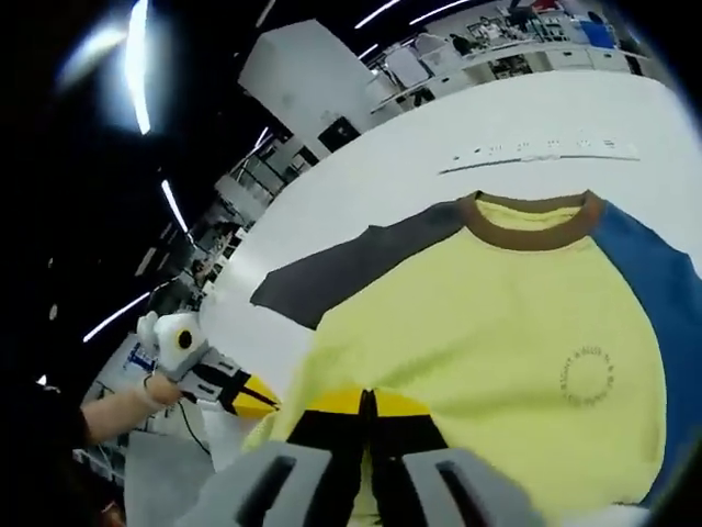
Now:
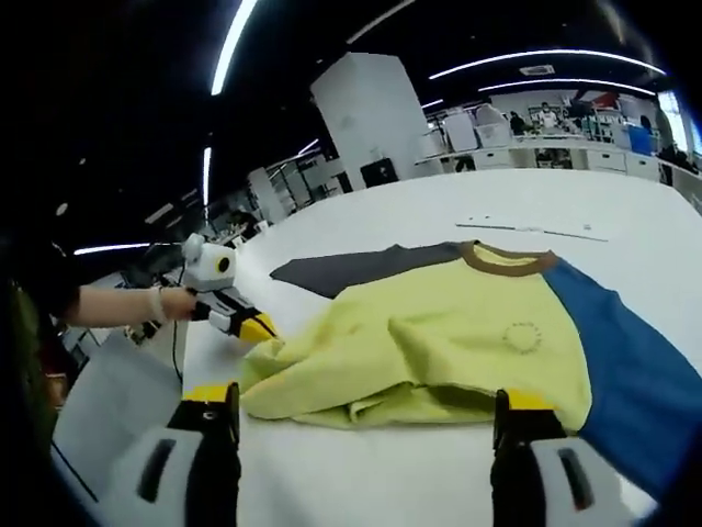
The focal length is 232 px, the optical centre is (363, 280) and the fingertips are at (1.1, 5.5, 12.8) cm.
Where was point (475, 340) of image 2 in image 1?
[523, 397]
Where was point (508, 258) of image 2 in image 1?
[534, 214]
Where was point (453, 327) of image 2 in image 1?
[485, 376]
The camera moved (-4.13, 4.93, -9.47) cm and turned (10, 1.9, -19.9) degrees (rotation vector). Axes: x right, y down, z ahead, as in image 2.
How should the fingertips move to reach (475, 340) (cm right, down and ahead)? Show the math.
Match in image 1: (523, 397)
Lens distortion: too large to triangulate
Depth by eye ≈ 17.6 cm
Right of the camera ≈ 9.5 cm
Down from the camera ≈ 5.2 cm
From the fingertips = (right, down, depth) − fingertips = (9.5, 5.2, 17.6) − (1.1, 5.5, 12.8) = (8.4, -0.3, 4.8) cm
Between the fingers? no
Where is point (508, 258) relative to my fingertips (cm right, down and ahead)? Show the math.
Match in image 1: (534, 214)
Lens distortion: large, but it mostly cancels out here
Corrected for the turn = (534, 214) rotated by (-10, -1.9, 19.9) degrees = (526, 314)
Shift in y = 314 − 258 = 56 px
Pixels from centre = 314 − 280 = 34 px
Depth = (focal length × move down − pixels from centre × move ahead) / shift = (232 × 4.93 − 34 × (-9.47)) / 56 = (1143.76 − (-321.98)) / 56 = 1465.74 / 56 = 26.2 cm
Right of the camera ≈ 19.1 cm
Down from the camera ≈ -2.8 cm
From the fingertips = (right, down, depth) − fingertips = (19.1, -2.8, 26.2) − (1.1, 5.5, 12.8) = (18.0, -8.3, 13.4) cm
Between the fingers? no
